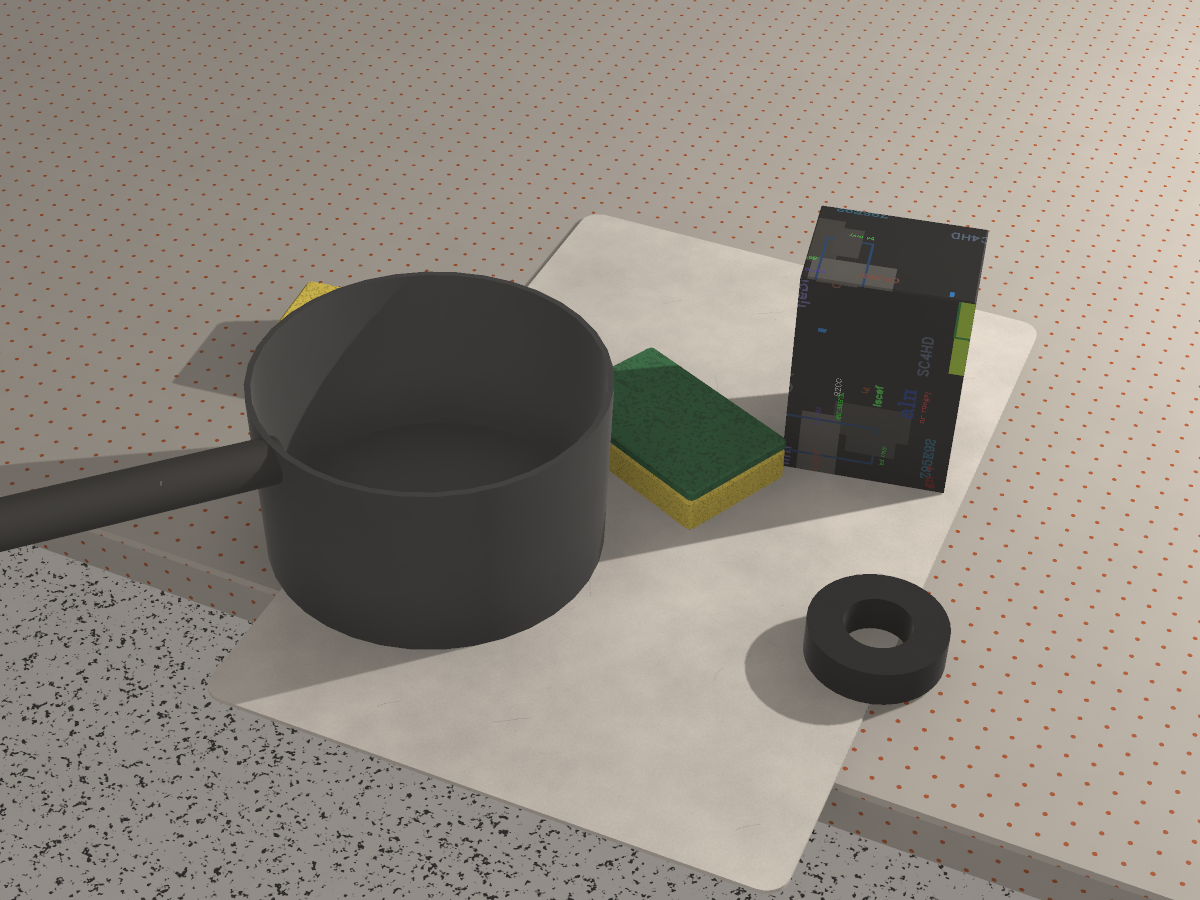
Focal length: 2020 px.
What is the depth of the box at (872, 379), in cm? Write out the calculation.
True size ≈ 13.3 cm
Edges: (856, 477), (900, 217)
Apparent size = sqrt((900 - 856)^2 + (477 - 217)^2) = 264 px
Distance from the camera = focal length * true size / apparent size = 2020 * 13.3 / 264 = 101.8 cm
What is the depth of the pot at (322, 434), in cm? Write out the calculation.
True size ≈ 15.7 cm
Edges: (284, 590), (360, 281)
Apparent size = sqrt((360 - 284)^2 + (590 - 281)^2) = 318 px
Distance from the camera = focal length * true size / apparent size = 2020 * 15.7 / 318 = 99.7 cm
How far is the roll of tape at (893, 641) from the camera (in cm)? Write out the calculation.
True size ≈ 6.4 cm
Edges: (805, 627), (947, 651)
Apparent size = sqrt((947 - 805)^2 + (651 - 627)^2) = 144 px
Distance from the camera = focal length * true size / apparent size = 2020 * 6.4 / 144 = 89.8 cm
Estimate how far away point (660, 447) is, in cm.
100.5
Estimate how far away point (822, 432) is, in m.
1.02
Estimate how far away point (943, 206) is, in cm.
123.3
